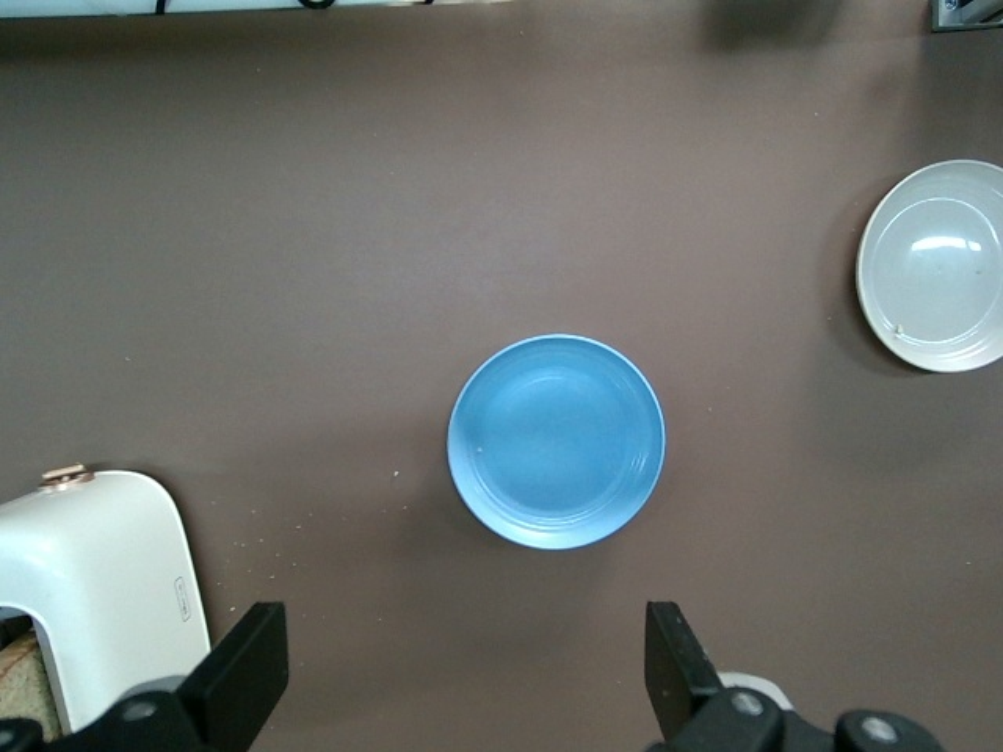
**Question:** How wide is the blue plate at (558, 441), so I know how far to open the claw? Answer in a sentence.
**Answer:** That'd be about 20 centimeters.

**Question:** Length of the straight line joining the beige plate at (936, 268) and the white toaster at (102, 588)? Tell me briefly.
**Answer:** Around 76 centimeters, point to point.

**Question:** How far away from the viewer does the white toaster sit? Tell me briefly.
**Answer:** Somewhere near 42 centimeters.

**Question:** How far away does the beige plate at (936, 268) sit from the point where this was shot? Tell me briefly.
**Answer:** About 58 centimeters.

